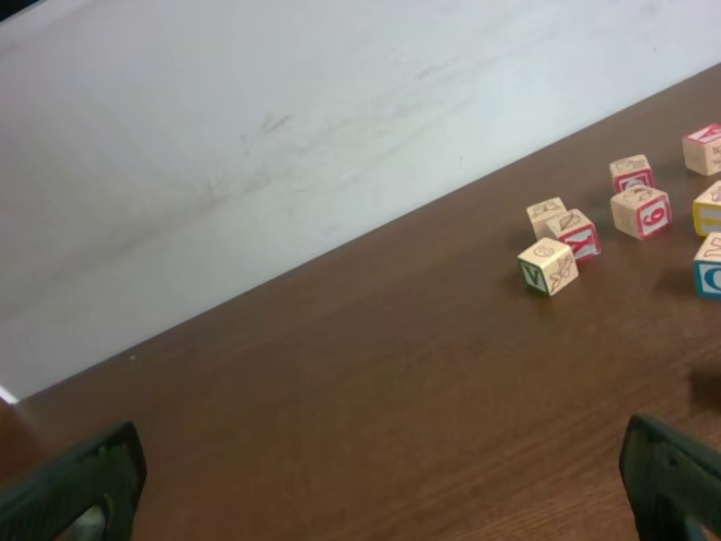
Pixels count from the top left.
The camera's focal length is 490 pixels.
Question: How wide is the bee block seen at <546, 262>, so I know how far to open the claw?
Answer: Approx. 4.1 centimeters.

